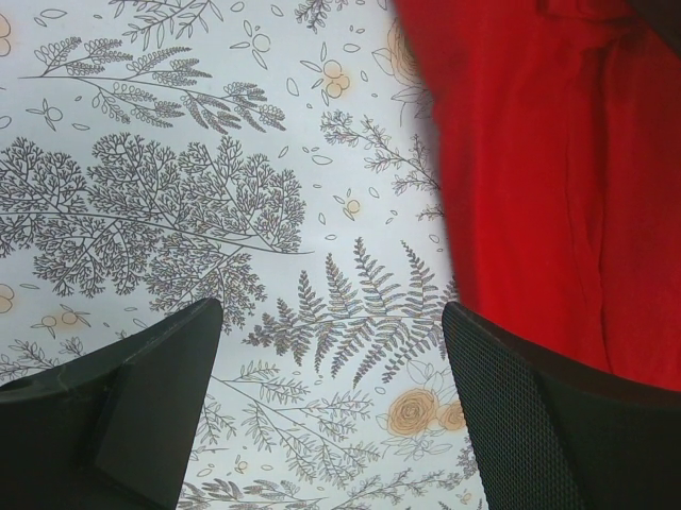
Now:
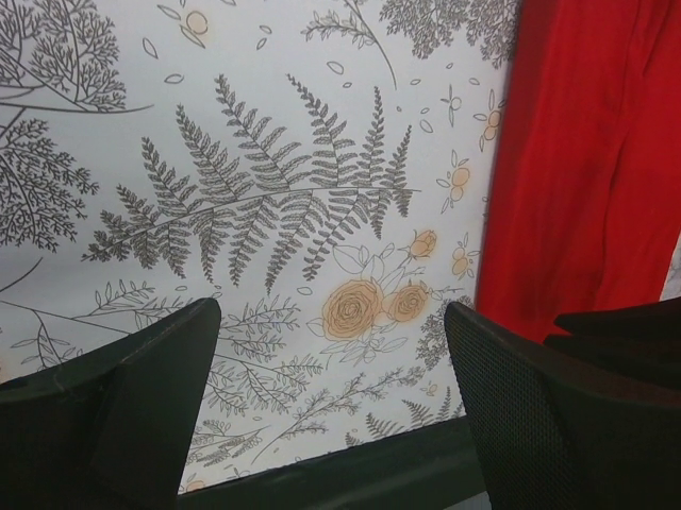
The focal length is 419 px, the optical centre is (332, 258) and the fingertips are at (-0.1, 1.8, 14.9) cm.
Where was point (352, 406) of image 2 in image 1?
[396, 496]
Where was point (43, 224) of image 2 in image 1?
[227, 316]
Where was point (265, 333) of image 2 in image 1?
[344, 418]
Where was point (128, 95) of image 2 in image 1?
[301, 244]
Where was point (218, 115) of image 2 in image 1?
[351, 261]
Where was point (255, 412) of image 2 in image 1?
[320, 483]
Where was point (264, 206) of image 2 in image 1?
[366, 324]
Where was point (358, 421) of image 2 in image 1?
out of view
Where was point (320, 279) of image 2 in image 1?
[393, 384]
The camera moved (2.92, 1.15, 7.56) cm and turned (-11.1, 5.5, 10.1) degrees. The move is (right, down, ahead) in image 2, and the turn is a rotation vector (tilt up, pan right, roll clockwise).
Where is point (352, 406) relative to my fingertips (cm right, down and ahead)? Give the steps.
Same point in image 1: (396, 496)
Lens distortion: small
With the camera's turn undone = (396, 496) rotated by (11.1, -5.5, -10.1) degrees = (382, 386)
Disparity in x = 382 − 352 = 30 px
Pixels from centre = 382 − 332 = 50 px
Depth = (focal length × move right − pixels from centre × move ahead) / disparity = (419 × 2.92 − 50 × 7.56) / 30 = (1223.48 − 378) / 30 = 845.48 / 30 = 28.2 cm
Right of the camera = (x − centre x) × depth / focal length = (352 − 332) × 28.2 / 419 = 1.3 cm
Down from the camera = (y − centre y) × depth / focal length = (406 − 258) × 28.2 / 419 = 10.0 cm
Offset = (right, down, depth) − fingertips = (1.3, 10.0, 28.2) − (-0.1, 1.8, 14.9) = (1.4, 8.2, 13.3) cm
Would closing now pinch that exact spot? no
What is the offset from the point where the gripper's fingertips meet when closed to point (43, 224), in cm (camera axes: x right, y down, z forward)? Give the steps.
Same point in image 1: (227, 316)
Lens distortion: small
With the camera's turn undone = (227, 316) rotated by (11.1, -5.5, -10.1) degrees = (190, 257)
Disparity in x = 190 − 43 = 147 px
Pixels from centre = 190 − 332 = -142 px
Depth = (focal length × move right − pixels from centre × move ahead) / disparity = (419 × 2.92 − (-142) × 7.56) / 147 = (1223.48 − (-1073.52)) / 147 = 2297 / 147 = 15.6 cm
Right of the camera = (x − centre x) × depth / focal length = (43 − 332) × 15.6 / 419 = -10.8 cm
Down from the camera = (y − centre y) × depth / focal length = (224 − 258) × 15.6 / 419 = -1.3 cm
Offset = (right, down, depth) − fingertips = (-10.8, -1.3, 15.6) − (-0.1, 1.8, 14.9) = (-10.7, -3.1, 0.7) cm
Would closing now pinch that exact spot? no
